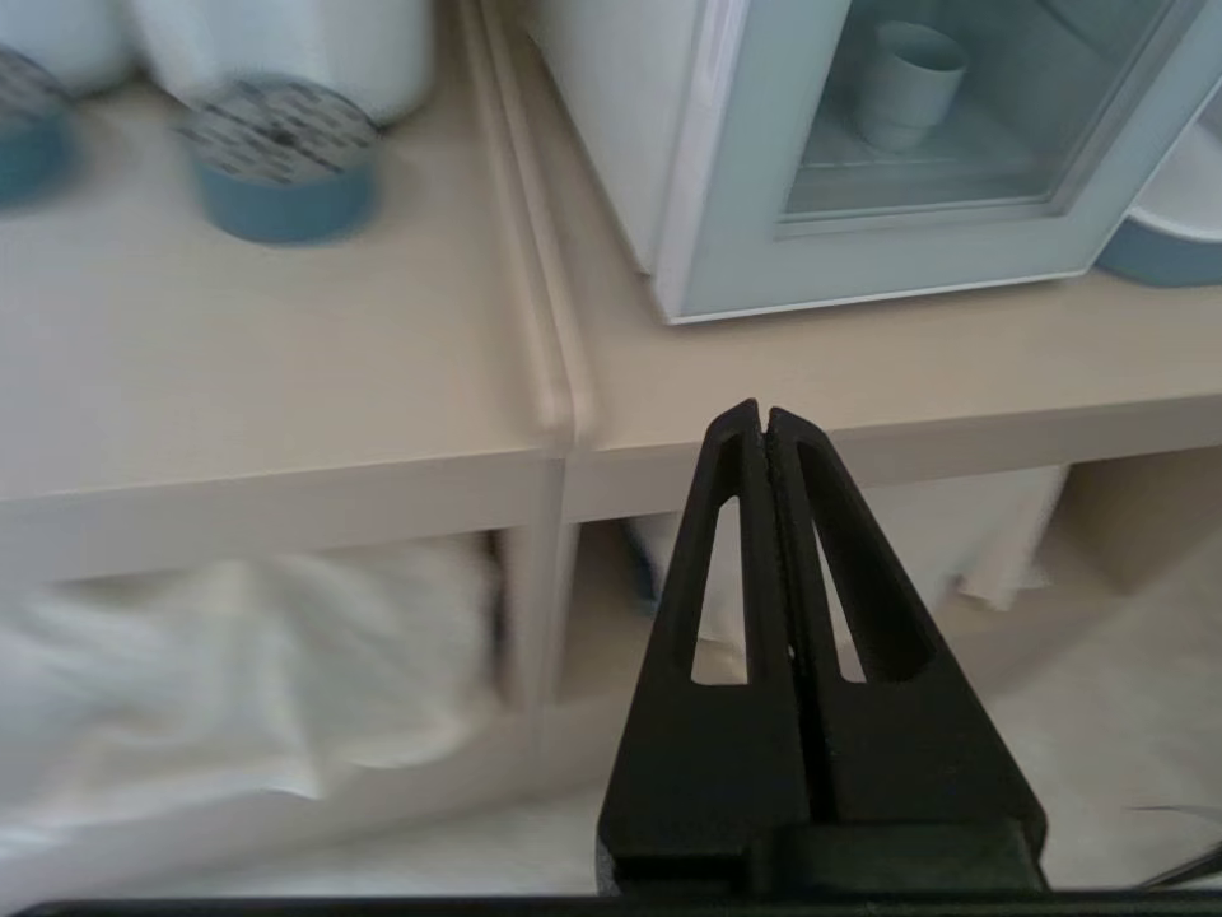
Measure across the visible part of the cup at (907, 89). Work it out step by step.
Real size ≈ 7.1 cm
Endpoints: (862, 76), (950, 103)
Size in pixels = √((950 - 862)² + (103 - 76)²) = 92 px
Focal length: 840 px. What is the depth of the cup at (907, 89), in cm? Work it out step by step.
Depth = focal length · real size / size in pixels = 840 · 7.1 / 92 = 64.8 cm
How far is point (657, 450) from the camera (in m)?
0.537
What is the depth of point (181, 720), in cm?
79.5
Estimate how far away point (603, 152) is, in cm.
64.3
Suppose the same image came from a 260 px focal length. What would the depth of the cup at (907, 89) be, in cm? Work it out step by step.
Depth = focal length · real size / size in pixels = 260 · 7.1 / 92 = 20.1 cm
